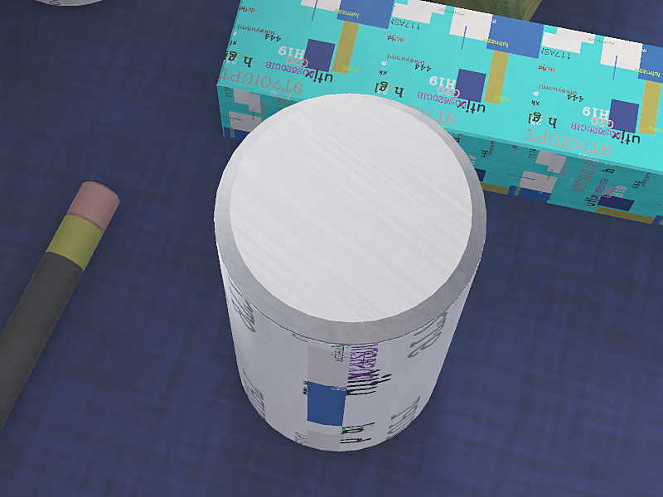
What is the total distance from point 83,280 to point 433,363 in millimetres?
137

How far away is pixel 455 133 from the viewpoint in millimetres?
405

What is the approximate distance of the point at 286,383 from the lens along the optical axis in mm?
341

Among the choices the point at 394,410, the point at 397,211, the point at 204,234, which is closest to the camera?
the point at 397,211

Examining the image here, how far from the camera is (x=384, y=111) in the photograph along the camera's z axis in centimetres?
31.3

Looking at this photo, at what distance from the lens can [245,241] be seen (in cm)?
29.9

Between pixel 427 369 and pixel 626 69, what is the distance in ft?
0.438

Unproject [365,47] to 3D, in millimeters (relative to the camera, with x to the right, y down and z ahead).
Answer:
(11, -66, 415)

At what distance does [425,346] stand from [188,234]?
0.452 feet

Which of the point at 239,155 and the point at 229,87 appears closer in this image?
the point at 239,155

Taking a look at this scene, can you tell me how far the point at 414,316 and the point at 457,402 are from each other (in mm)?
123

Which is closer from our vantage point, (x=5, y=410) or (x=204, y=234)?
(x=5, y=410)

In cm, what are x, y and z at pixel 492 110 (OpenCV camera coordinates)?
(5.2, -4.4, 40.7)

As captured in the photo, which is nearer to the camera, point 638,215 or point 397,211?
point 397,211

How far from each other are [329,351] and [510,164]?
140 millimetres

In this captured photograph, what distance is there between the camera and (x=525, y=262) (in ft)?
1.411

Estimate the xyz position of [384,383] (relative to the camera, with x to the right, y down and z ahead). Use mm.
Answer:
(14, 36, 333)

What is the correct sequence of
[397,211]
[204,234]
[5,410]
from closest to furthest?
[397,211] < [5,410] < [204,234]

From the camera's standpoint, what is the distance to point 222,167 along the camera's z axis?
441mm

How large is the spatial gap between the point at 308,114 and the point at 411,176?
3.0cm

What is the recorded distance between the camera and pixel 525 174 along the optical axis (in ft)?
1.382

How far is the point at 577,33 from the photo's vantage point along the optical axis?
1.374 feet

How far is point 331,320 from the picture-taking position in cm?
29.3
